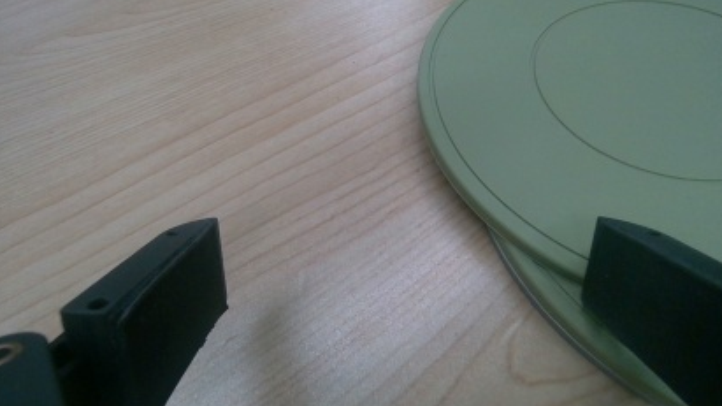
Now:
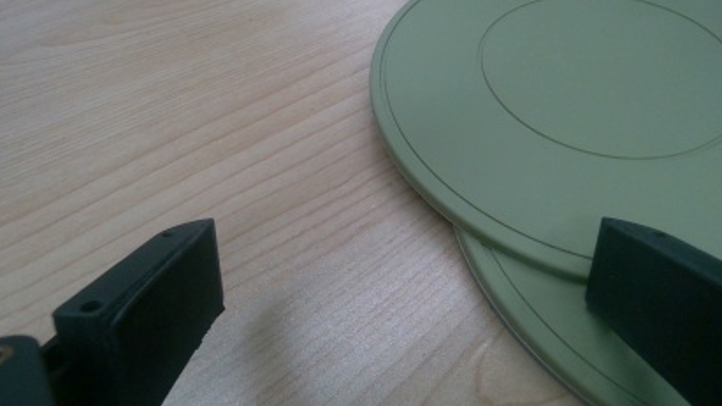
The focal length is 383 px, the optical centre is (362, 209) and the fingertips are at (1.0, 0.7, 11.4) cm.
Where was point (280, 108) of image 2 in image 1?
[305, 96]
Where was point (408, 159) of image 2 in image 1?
[442, 142]
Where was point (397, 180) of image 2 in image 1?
[426, 165]
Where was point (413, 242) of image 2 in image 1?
[442, 225]
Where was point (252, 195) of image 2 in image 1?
[281, 181]
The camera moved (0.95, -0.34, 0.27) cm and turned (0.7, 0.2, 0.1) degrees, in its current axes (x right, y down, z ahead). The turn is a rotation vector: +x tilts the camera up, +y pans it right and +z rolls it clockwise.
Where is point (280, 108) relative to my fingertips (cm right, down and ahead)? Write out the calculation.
Same point in image 1: (305, 96)
Lens distortion: small
Corrected for the turn = (305, 96) rotated by (-0.7, -0.2, -0.1) degrees = (304, 101)
Shift in x = 304 - 280 = 24 px
Pixels from centre = 304 - 362 = -58 px
Depth = (focal length * move right - pixels from centre * move ahead) / shift = (383 * 0.95 - (-58) * 0.27) / 24 = (363.85 - (-15.66)) / 24 = 379.51 / 24 = 15.8 cm
Right of the camera = (x - centre x) * depth / focal length = (280 - 362) * 15.8 / 383 = -3.4 cm
Down from the camera = (y - centre y) * depth / focal length = (108 - 209) * 15.8 / 383 = -4.2 cm
From the fingertips = (right, down, depth) - fingertips = (-3.4, -4.2, 15.8) - (1.0, 0.7, 11.4) = (-4.4, -4.9, 4.4) cm
Between the fingers? no
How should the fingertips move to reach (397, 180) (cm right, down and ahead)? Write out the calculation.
Same point in image 1: (426, 165)
Lens distortion: small
Corrected for the turn = (426, 165) rotated by (-0.7, -0.2, -0.1) degrees = (424, 170)
Shift in x = 424 - 397 = 27 px
Pixels from centre = 424 - 362 = 62 px
Depth = (focal length * move right - pixels from centre * move ahead) / shift = (383 * 0.95 - 62 * 0.27) / 27 = (363.85 - 16.74) / 27 = 347.11 / 27 = 12.9 cm
Right of the camera = (x - centre x) * depth / focal length = (397 - 362) * 12.9 / 383 = 1.2 cm
Down from the camera = (y - centre y) * depth / focal length = (180 - 209) * 12.9 / 383 = -1.0 cm
From the fingertips = (right, down, depth) - fingertips = (1.2, -1.0, 12.9) - (1.0, 0.7, 11.4) = (0.2, -1.7, 1.5) cm
Between the fingers? no
